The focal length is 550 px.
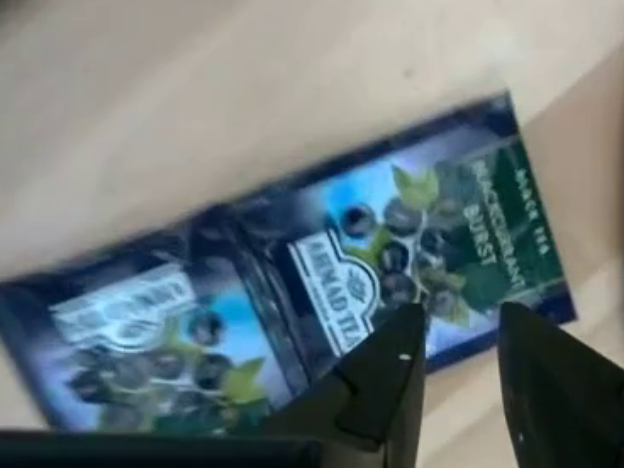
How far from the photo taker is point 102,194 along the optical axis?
144 mm

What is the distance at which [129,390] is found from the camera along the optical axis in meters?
0.15

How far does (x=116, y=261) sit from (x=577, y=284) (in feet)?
0.41

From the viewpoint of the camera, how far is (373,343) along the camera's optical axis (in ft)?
0.28

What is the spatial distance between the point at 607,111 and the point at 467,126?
0.136 feet

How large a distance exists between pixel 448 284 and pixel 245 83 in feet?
0.24

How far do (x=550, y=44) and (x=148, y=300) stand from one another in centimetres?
12.4

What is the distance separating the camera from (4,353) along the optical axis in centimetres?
14.9

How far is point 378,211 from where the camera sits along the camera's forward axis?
14.3cm

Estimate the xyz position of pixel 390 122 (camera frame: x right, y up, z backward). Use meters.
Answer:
(0.021, 0.029, -0.141)

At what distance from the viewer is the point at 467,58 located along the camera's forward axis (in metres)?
0.14

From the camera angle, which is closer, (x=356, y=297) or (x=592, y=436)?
(x=592, y=436)

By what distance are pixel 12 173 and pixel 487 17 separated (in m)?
0.12

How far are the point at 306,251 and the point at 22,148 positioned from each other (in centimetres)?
7.1

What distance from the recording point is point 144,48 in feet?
0.45

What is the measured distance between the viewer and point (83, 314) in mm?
146

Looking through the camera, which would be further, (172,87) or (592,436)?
(172,87)

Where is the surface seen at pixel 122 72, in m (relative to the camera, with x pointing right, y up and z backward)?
(-0.044, 0.039, -0.139)

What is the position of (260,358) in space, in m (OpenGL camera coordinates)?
(-0.013, -0.033, -0.148)

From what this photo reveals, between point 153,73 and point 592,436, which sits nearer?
point 592,436

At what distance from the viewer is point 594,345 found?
152 mm
